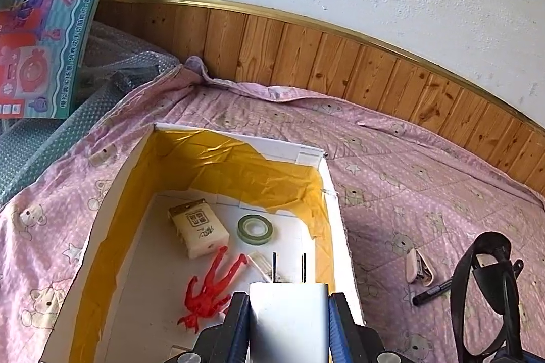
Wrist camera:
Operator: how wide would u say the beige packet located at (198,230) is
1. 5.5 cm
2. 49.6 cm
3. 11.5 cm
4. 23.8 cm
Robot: 1
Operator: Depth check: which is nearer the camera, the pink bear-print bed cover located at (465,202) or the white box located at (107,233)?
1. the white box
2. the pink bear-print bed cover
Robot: 1
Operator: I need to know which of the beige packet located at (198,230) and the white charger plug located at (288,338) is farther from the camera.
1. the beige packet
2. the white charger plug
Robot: 1
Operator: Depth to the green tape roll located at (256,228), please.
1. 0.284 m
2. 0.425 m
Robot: 2
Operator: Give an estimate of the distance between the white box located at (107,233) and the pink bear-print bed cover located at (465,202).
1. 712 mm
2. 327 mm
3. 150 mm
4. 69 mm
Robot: 1
